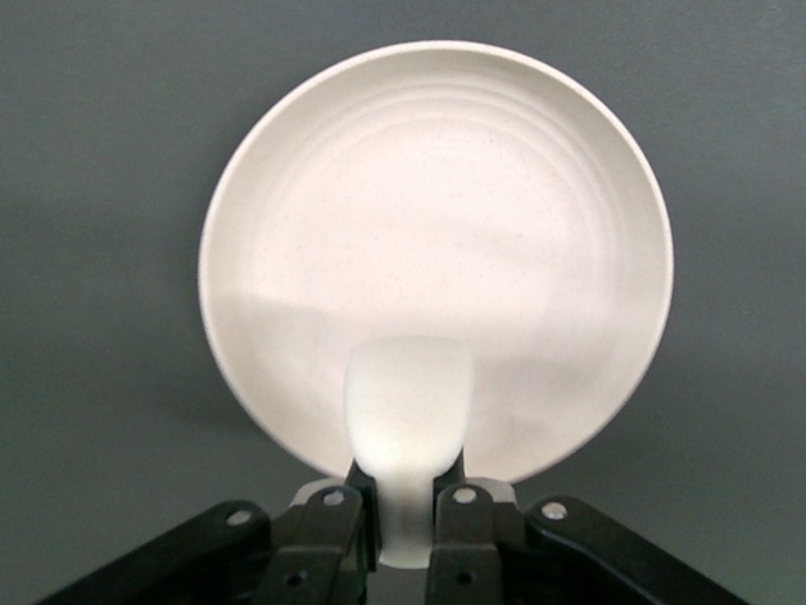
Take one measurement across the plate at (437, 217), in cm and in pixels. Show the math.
Physical size ≈ 19.6 cm
Opposite edges: (200, 252), (672, 267)
Size in the image = sqrt((672 - 200)^2 + (267 - 252)^2) = 472 px
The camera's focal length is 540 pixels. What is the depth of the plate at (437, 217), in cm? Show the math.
Distance = focal length * physical size / size in the image = 540 * 19.6 / 472 = 22.4 cm
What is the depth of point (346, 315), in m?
0.246
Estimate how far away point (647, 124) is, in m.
0.239
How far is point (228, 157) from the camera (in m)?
0.229
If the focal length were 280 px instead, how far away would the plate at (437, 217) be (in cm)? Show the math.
Distance = focal length * physical size / size in the image = 280 * 19.6 / 472 = 11.6 cm
